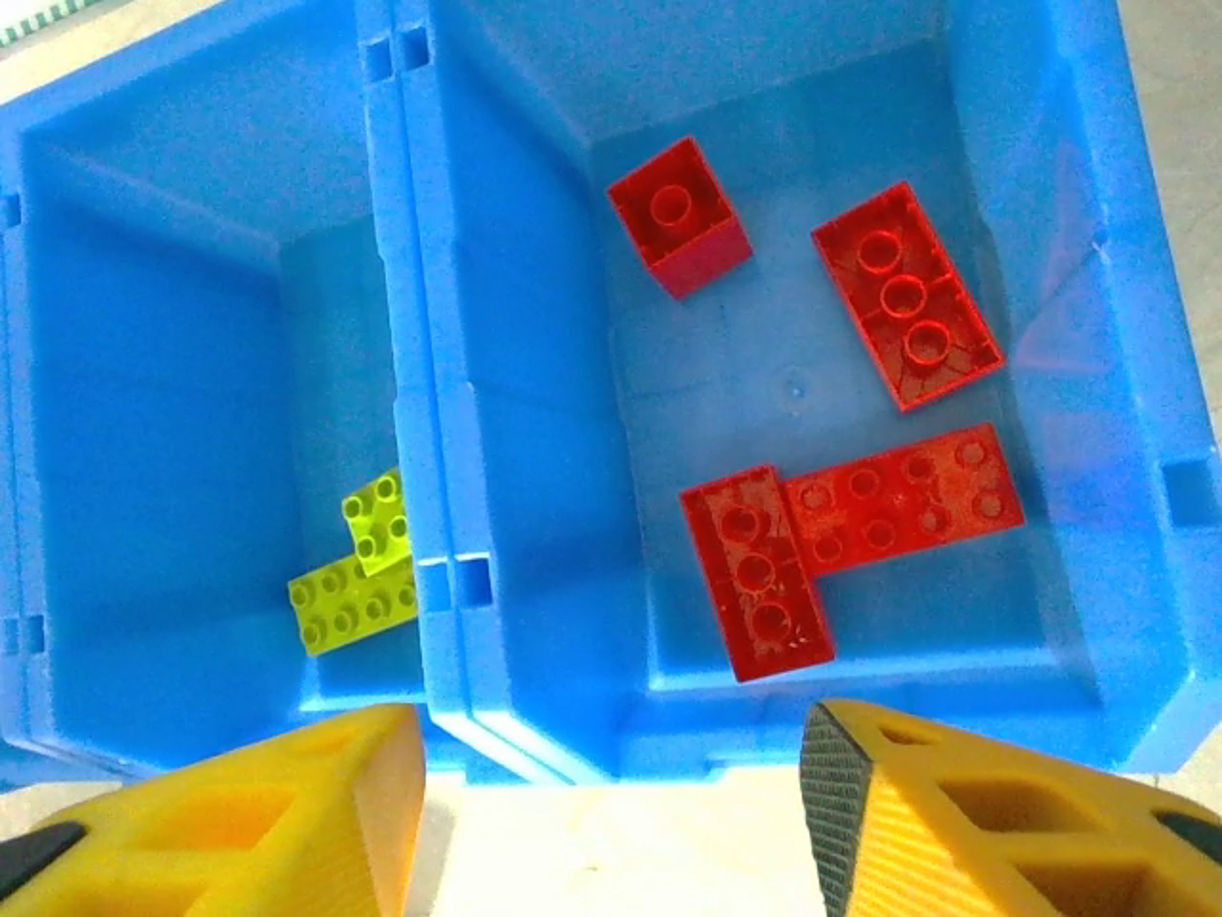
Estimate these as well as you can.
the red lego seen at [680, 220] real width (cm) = 3.2
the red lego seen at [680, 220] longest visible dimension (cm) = 4.5
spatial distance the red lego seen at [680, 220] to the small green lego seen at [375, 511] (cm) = 14.9
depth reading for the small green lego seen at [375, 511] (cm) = 27.6
